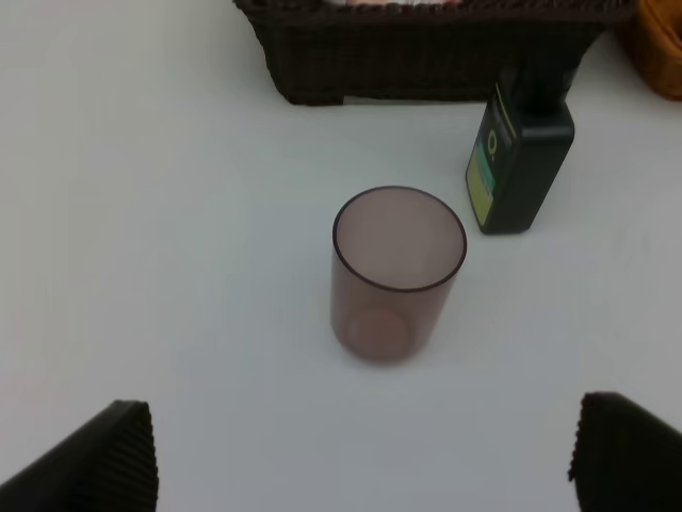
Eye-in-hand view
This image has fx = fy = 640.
Question: Give the lateral move that would center the gripper on the dark green bottle. Answer in inches.
Answer: Looks like 4.2 inches to the right.

Question: How far is the dark green bottle beyond where the jaws currently end, along the gripper axis in inches?
Answer: The dark green bottle is 11.2 inches ahead.

Question: How far laterally do the gripper fingers have to travel to be aligned with the translucent mauve plastic cup in inches?
Answer: Approximately 1.1 inches to the right.

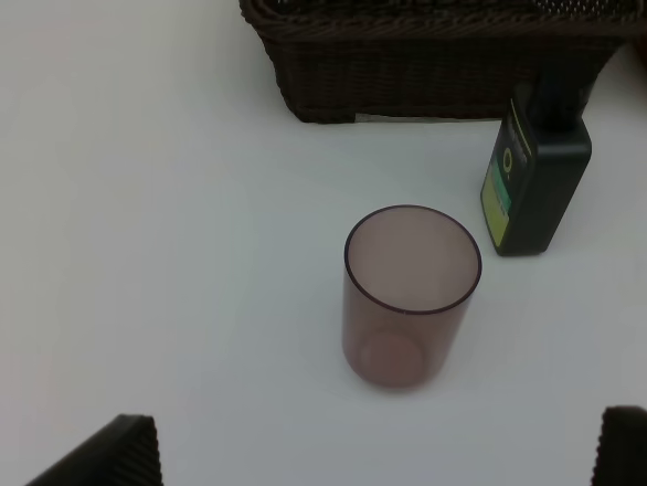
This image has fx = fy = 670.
Question: Give the lateral move that would center the gripper on the dark green bottle near (541, 157). Answer in inches.
Answer: Looks like 4.1 inches to the right.

Question: How far is the dark basket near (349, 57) beyond where the jaws currently end, along the gripper axis in inches?
Answer: The dark basket is 16.1 inches ahead.

Question: How far laterally do the gripper fingers have to travel to be aligned with the translucent mauve plastic cup in inches?
Answer: Approximately 1.2 inches to the right.

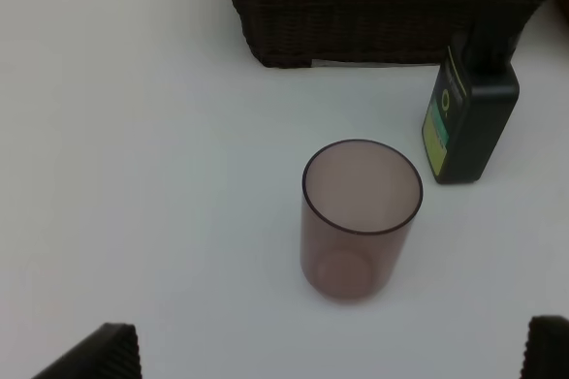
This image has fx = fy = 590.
Question: Give the lateral move that would center the gripper on the translucent mauve plastic cup. Answer in inches.
Answer: Looks like 1.2 inches to the right.

Question: How far is the translucent mauve plastic cup beyond where the jaws currently end, along the gripper axis in inches?
Answer: The translucent mauve plastic cup is 10.0 inches ahead.

Question: How far laterally do the gripper fingers have to travel to be aligned with the dark basket near (306, 10) in inches?
Answer: Approximately 0.3 inches to the left.

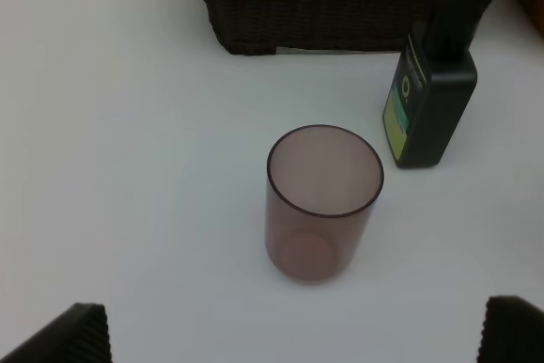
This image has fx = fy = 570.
Question: Give the lateral move that would center the gripper on the translucent mauve plastic cup. Answer in inches.
Answer: Looks like 1.2 inches to the right.

Question: How far is the translucent mauve plastic cup beyond where the jaws currently end, along the gripper axis in inches?
Answer: The translucent mauve plastic cup is 10.0 inches ahead.

Question: How far laterally do the gripper fingers have to travel to be aligned with the dark green bottle in inches?
Answer: Approximately 4.1 inches to the right.

